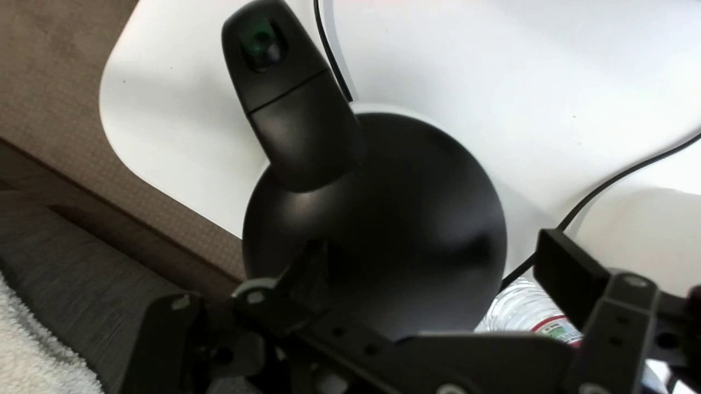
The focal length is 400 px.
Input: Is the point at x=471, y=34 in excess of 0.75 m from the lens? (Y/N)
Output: N.
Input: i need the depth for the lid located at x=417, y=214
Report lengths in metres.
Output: 0.161 m.
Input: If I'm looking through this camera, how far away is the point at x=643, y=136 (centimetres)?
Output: 36.3 cm.
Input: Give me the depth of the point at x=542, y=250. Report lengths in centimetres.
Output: 15.5 cm.
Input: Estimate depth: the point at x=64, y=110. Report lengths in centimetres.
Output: 109.7 cm.
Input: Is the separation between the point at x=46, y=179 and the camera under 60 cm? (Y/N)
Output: N.
